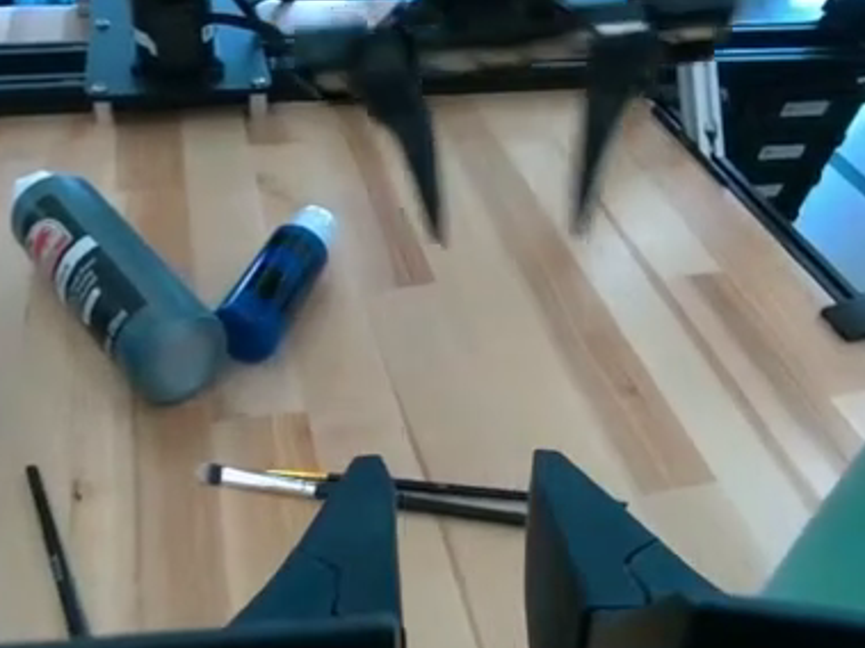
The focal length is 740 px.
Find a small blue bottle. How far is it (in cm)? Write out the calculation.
Position in the image: (263, 302)
Edges: (252, 265), (301, 298)
Apparent size = √((301 - 252)² + (298 - 265)²) = 59 px
Real size ≈ 2.9 cm
Distance from the camera = focal length · real size / apparent size = 740 · 2.9 / 59 = 36.4 cm
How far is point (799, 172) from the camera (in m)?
0.687
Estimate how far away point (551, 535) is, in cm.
8.7
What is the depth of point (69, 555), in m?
0.289
